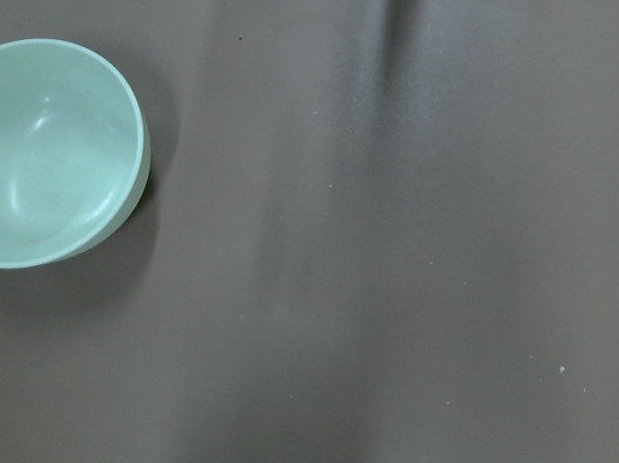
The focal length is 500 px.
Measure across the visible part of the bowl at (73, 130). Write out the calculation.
Real span ≈ 12.4 cm
Edge pixels: (75, 44), (75, 254)
Span in pixels = 254 - 44 = 210 px
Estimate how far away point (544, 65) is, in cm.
34.7
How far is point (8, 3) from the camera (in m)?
0.36
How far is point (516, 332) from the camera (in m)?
0.31
